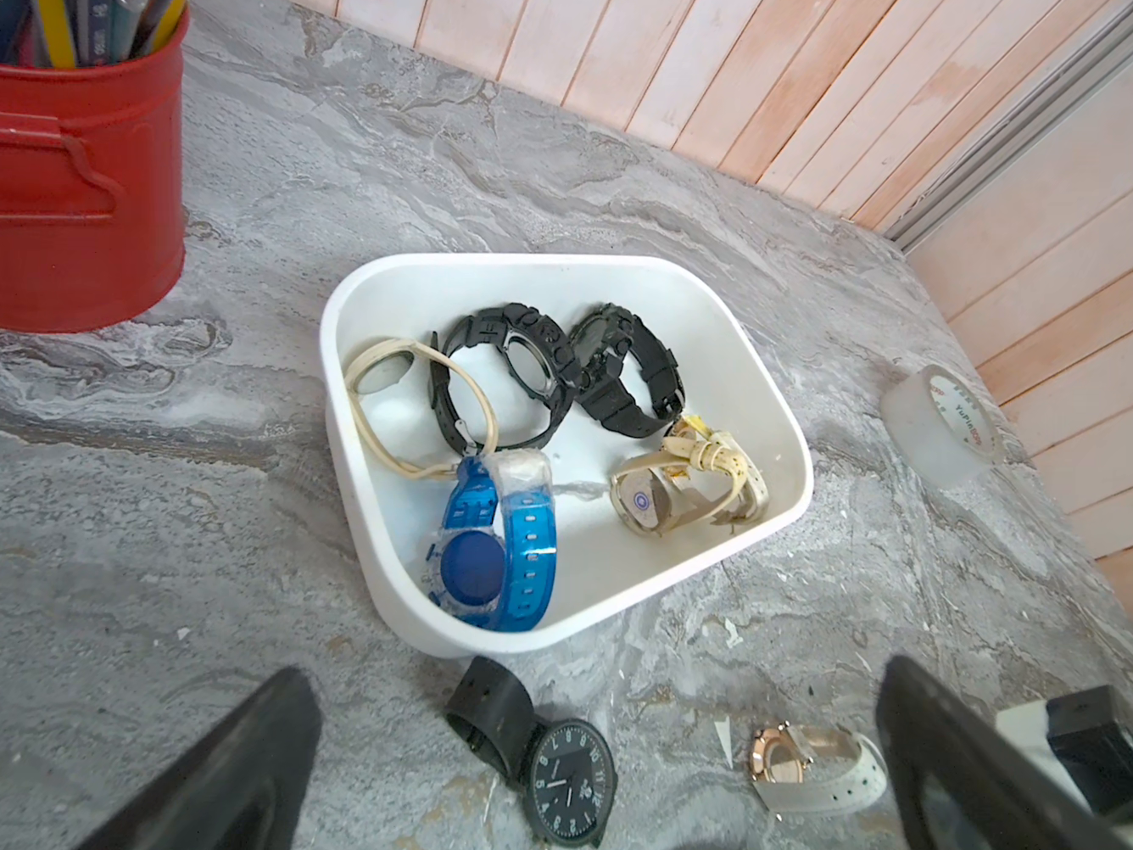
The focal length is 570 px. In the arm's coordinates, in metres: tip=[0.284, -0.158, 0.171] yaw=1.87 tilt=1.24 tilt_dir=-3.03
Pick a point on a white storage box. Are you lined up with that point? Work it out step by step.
White storage box: at (527, 265)
Going straight down, the gripper lands at: (382, 798)
Error right in the picture ≈ 0.009 m
Error up in the picture ≈ 0.202 m
Picture right, in the arm's axes = (cos(yaw), sin(yaw)) = (cos(1.87), sin(1.87)) = (-0.295, 0.956)
Picture up, in the arm's axes = (-sin(yaw), cos(yaw)) = (-0.956, -0.295)
Move = error right * picture right + error up * picture up = 0.009 * (-0.295, 0.956) + 0.202 * (-0.956, -0.295) = (-0.196, -0.051) m
New position = tip + move = (0.284, -0.158) + (-0.196, -0.051) = (0.088, -0.209) m
Distance to move = sqrt((-0.196)^2 + (-0.051)^2) = 0.203 m
Lined up (within 0.02 m)? 0.203 >= 0.02, so no
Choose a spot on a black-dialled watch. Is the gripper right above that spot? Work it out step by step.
Black-dialled watch: at (570, 782)
Going straight down, the gripper lands at: (382, 798)
Error right in the picture ≈ 0.070 m
Error up in the picture ≈ 0.008 m
Picture right, in the arm's axes = (cos(yaw), sin(yaw)) = (cos(1.87), sin(1.87)) = (-0.295, 0.956)
Picture up, in the arm's axes = (-sin(yaw), cos(yaw)) = (-0.956, -0.295)
Move = error right * picture right + error up * picture up = 0.070 * (-0.295, 0.956) + 0.008 * (-0.956, -0.295) = (-0.028, 0.065) m
New position = tip + move = (0.284, -0.158) + (-0.028, 0.065) = (0.256, -0.093) m
Distance to move = sqrt((-0.028)^2 + 0.065^2) = 0.071 m
Lined up (within 0.02 m)? 0.071 >= 0.02, so no
